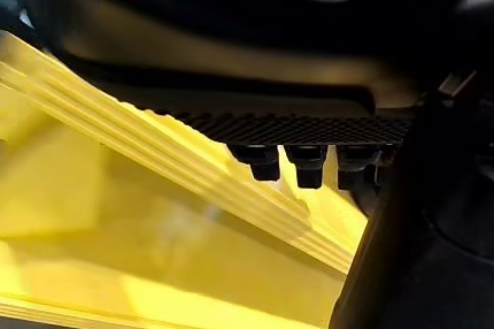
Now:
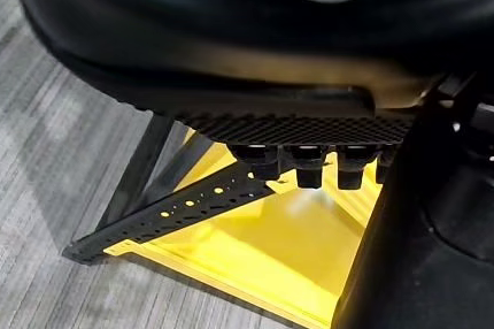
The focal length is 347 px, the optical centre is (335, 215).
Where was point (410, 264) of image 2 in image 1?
on the gripper
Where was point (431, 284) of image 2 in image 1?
on the gripper
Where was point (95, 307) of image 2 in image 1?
out of view
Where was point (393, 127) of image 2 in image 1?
on the gripper
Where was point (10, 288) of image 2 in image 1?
out of view
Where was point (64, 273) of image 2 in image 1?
out of view
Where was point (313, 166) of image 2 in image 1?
on the gripper
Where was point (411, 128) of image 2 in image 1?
on the gripper
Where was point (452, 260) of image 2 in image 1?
on the gripper
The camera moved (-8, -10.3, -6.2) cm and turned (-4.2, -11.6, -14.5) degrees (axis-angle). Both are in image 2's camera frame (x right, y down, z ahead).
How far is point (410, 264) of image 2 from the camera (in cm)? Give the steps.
In image 1: it moves with the camera, so can't triangulate
Estimated depth ≈ 7.1 cm
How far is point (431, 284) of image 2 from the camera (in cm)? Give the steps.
In image 1: it moves with the camera, so can't triangulate
Estimated depth ≈ 7.1 cm
